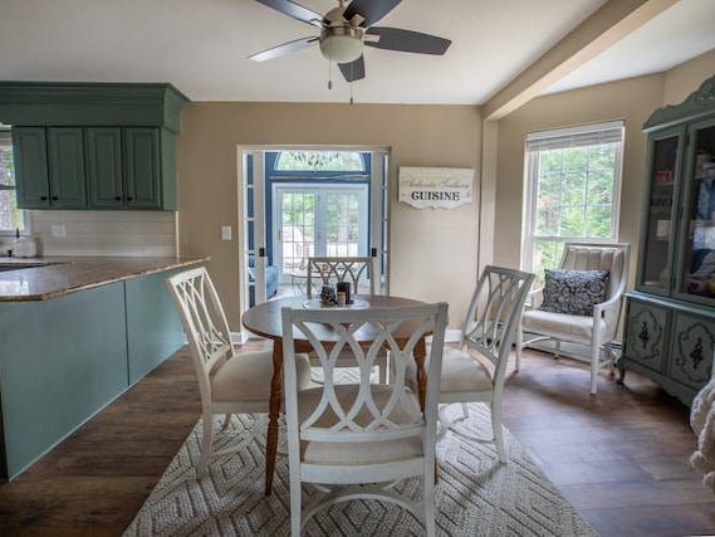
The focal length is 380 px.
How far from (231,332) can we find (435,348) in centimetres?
298

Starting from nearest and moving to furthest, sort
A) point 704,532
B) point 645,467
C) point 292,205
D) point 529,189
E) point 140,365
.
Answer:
point 704,532 < point 645,467 < point 140,365 < point 529,189 < point 292,205

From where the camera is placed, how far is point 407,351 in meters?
1.17

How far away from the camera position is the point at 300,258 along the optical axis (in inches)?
296

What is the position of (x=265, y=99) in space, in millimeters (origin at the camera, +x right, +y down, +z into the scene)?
(-852, -1560, 3472)

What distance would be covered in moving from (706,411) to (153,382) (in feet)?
10.2

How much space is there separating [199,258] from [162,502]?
228 cm

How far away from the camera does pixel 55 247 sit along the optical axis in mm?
3528

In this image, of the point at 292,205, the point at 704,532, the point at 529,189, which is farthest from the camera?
the point at 292,205

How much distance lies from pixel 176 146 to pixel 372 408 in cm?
333

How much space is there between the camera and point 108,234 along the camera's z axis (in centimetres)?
354

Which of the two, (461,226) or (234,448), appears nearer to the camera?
(234,448)

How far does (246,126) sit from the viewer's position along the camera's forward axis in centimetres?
352

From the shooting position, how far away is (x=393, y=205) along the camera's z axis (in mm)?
3622

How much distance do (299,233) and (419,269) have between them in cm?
423

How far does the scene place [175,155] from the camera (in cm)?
351

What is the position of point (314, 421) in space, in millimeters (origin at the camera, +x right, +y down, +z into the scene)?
(-142, 505, 1238)

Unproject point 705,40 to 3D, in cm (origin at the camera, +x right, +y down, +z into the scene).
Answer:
(234, -153, 259)

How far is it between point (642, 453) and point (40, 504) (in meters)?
2.83

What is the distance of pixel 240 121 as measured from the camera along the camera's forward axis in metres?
3.52

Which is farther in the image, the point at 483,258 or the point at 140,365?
the point at 483,258

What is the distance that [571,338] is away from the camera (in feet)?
9.21
